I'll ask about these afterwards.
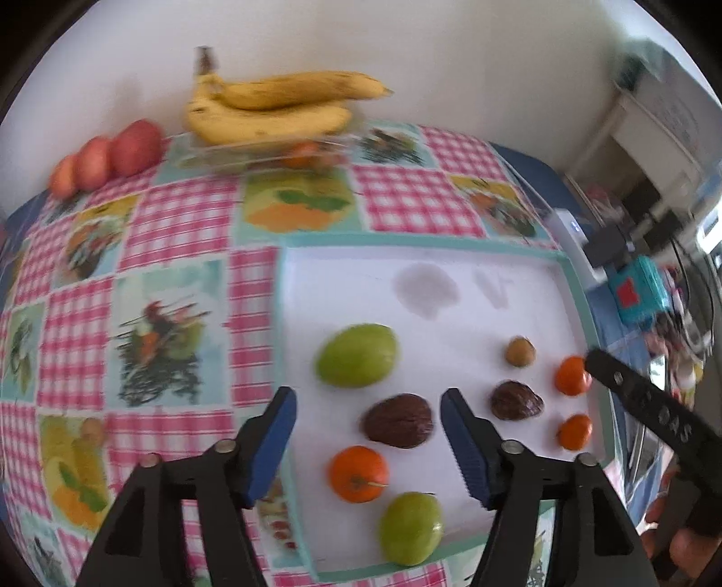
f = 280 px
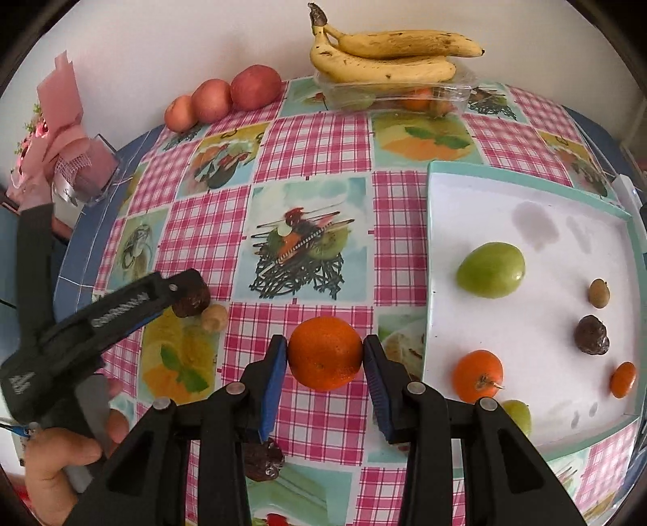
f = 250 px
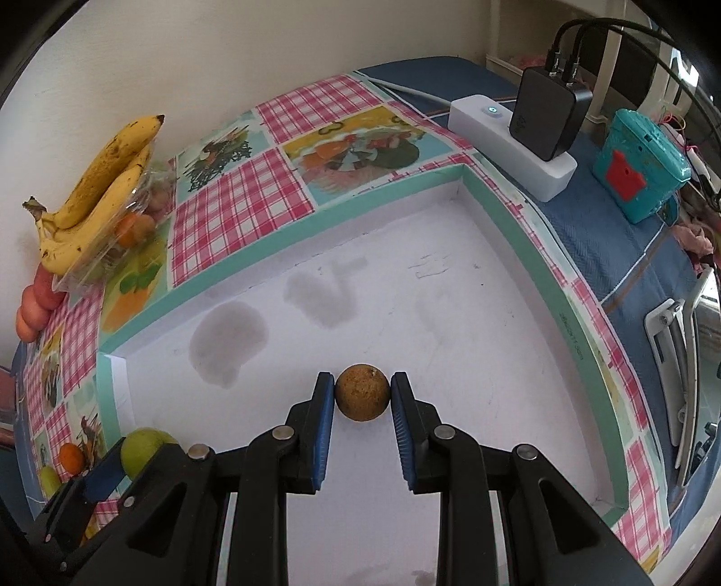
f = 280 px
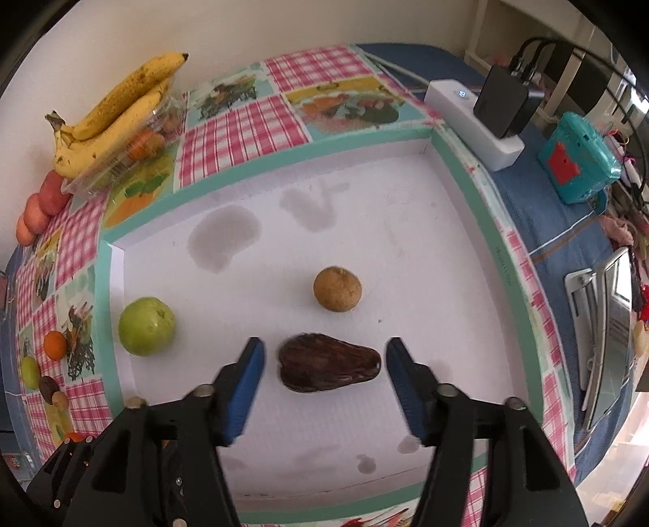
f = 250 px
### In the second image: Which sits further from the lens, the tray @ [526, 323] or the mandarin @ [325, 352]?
The tray

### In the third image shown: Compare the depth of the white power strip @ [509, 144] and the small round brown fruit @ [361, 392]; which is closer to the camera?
The small round brown fruit

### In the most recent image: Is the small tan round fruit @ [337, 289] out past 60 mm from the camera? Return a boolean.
True

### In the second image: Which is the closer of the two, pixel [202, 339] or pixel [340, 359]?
Pixel [340, 359]

